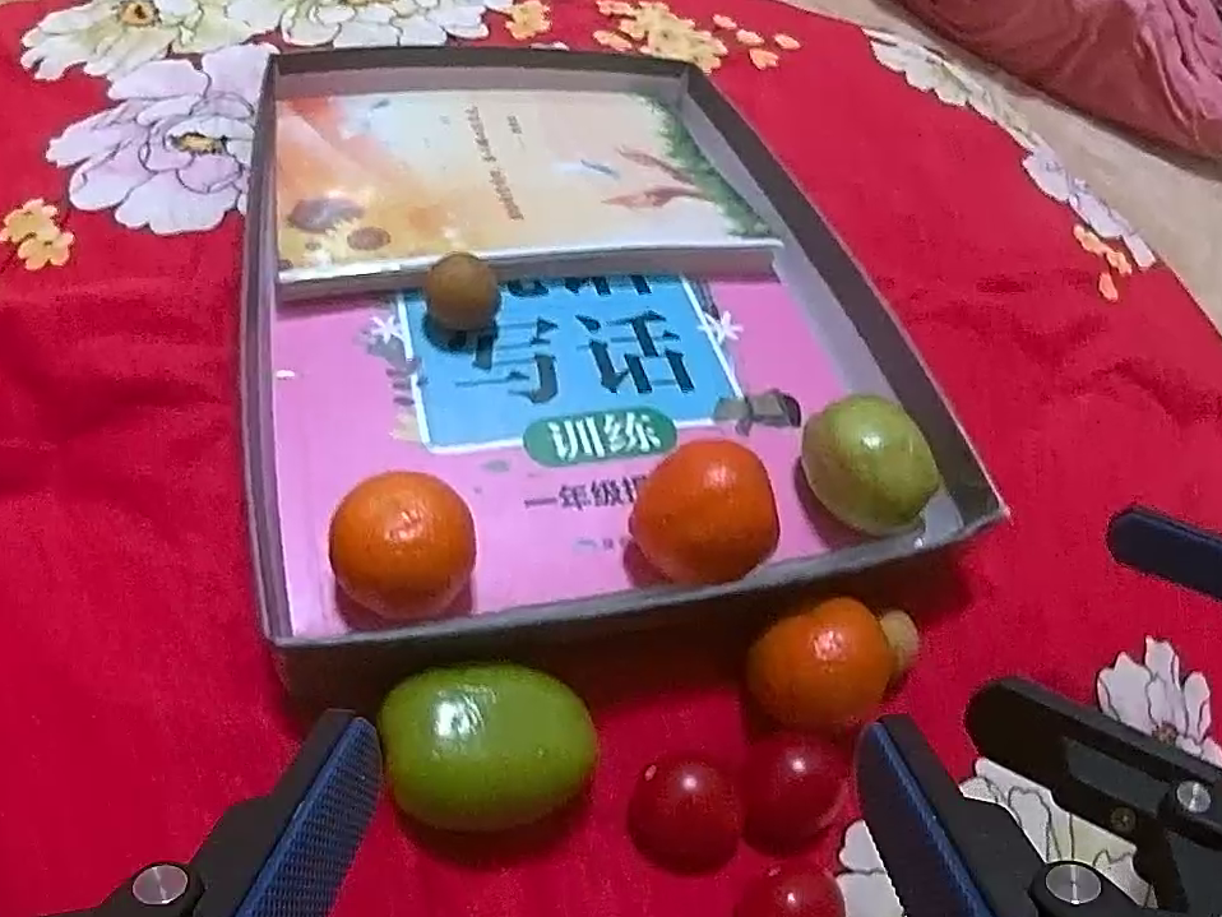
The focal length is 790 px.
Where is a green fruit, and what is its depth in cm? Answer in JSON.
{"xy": [489, 745], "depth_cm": 17.0}
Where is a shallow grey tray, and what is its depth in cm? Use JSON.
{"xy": [871, 353], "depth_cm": 29.4}
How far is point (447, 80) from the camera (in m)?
0.337
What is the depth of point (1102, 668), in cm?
24.8
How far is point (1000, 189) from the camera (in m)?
0.417
